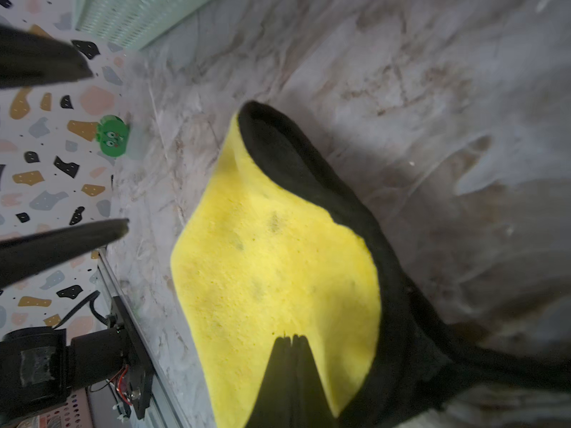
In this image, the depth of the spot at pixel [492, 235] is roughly 0.082 metres.
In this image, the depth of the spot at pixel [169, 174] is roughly 0.294 metres.
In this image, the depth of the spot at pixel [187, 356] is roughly 0.241 metres.
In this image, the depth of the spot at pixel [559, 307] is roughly 0.070 metres.
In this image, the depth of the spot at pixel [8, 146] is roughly 0.462 metres.
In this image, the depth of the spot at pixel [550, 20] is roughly 0.074 metres.
